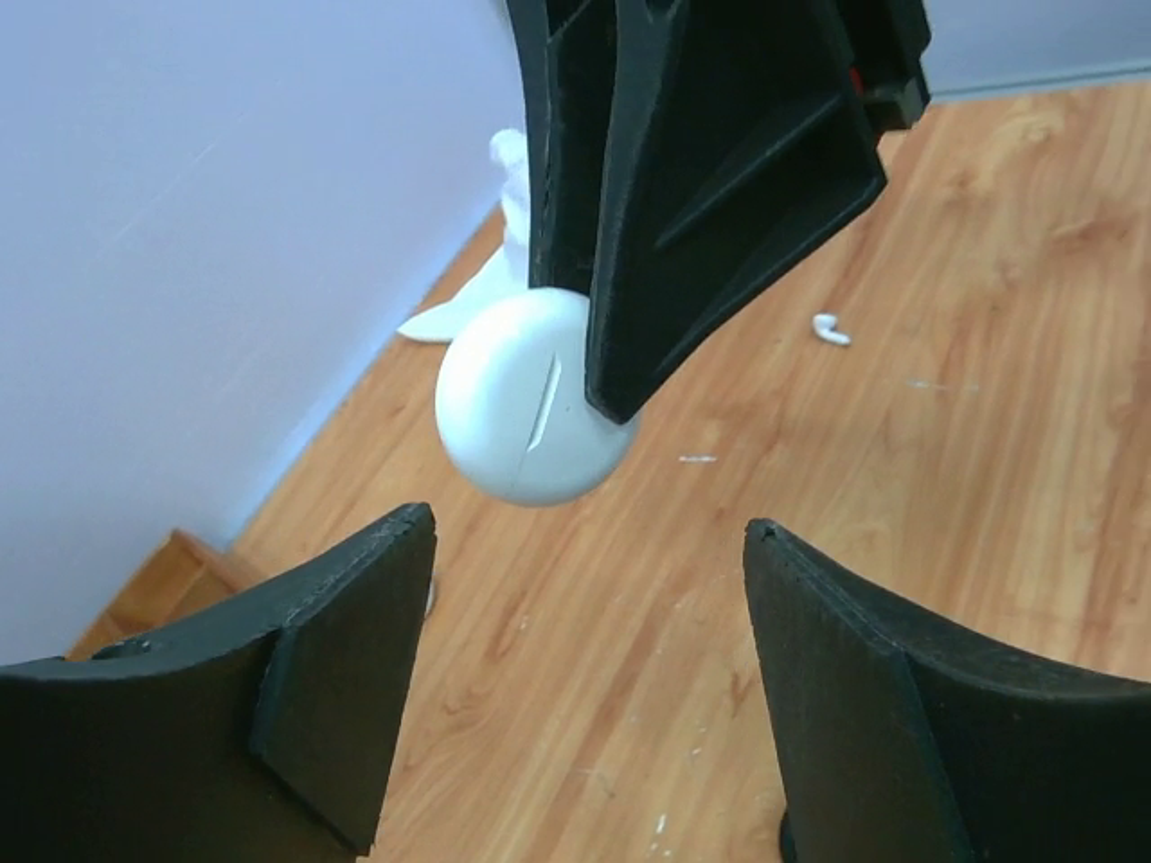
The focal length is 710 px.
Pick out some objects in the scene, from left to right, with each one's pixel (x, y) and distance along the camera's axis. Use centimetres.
- small white plastic piece: [513, 416], 14.5 cm
- small white plastic piece: [824, 324], 48.3 cm

